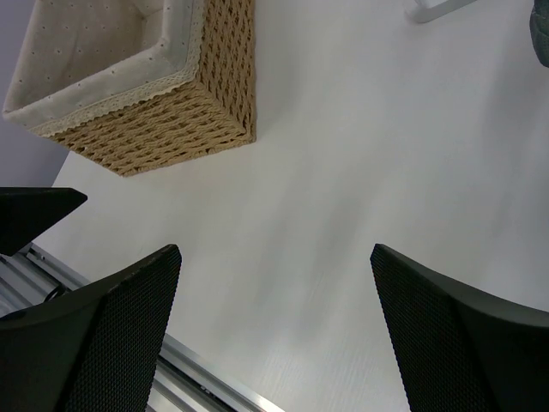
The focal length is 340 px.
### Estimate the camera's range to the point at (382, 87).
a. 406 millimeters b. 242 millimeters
a.

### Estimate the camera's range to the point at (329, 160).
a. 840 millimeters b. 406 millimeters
b.

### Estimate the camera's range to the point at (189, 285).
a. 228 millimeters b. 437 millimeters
b.

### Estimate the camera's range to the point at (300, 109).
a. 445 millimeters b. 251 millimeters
a.

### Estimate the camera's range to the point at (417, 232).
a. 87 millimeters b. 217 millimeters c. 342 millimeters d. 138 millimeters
c.

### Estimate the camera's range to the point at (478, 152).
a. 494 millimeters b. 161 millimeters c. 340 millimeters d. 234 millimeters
c.

